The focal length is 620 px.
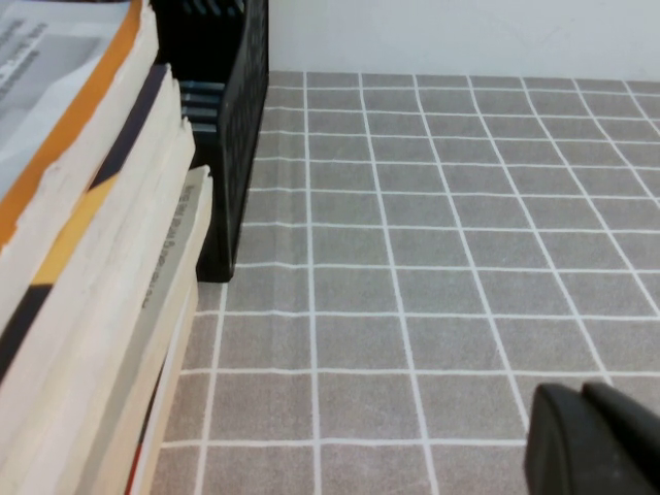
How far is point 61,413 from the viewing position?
160mm

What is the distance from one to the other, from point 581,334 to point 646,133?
0.258m

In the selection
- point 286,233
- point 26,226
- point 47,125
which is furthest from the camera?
point 286,233

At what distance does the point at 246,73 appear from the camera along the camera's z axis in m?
0.388

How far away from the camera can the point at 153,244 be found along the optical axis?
22.5cm

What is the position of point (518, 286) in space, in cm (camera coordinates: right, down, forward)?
(11.0, 1.4, 36.3)

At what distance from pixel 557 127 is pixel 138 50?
389 millimetres

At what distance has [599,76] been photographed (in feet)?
1.910

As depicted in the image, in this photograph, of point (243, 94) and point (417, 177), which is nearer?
point (243, 94)

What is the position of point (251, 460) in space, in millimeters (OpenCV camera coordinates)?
(-33, 85, 268)

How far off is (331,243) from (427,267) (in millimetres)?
60

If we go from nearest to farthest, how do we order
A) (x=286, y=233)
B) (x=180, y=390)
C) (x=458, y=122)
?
(x=180, y=390)
(x=286, y=233)
(x=458, y=122)

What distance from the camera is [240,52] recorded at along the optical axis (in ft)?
1.157

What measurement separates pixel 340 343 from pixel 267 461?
0.076m

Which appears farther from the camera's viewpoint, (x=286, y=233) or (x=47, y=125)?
(x=286, y=233)

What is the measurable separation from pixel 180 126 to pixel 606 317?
0.812 feet

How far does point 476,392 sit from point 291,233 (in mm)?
151

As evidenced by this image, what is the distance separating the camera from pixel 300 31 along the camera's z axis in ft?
1.783

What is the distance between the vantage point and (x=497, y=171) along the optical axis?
457mm

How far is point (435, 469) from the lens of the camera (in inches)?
10.65

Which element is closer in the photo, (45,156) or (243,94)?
(45,156)

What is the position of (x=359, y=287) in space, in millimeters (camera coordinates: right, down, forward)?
(18, 14, 355)

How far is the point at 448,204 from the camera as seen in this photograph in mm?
422
